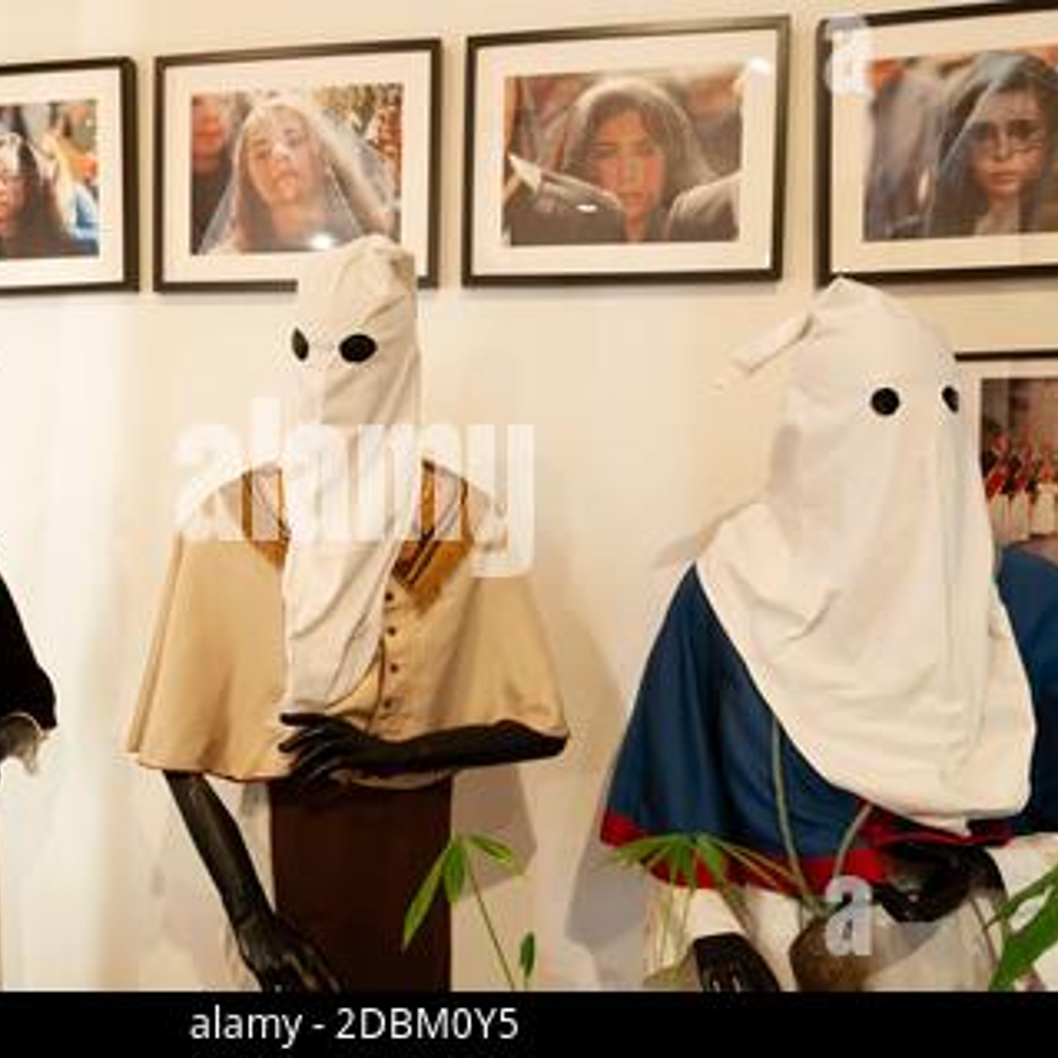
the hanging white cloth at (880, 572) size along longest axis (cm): 77
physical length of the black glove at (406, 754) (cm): 43
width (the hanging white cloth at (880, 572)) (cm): 41
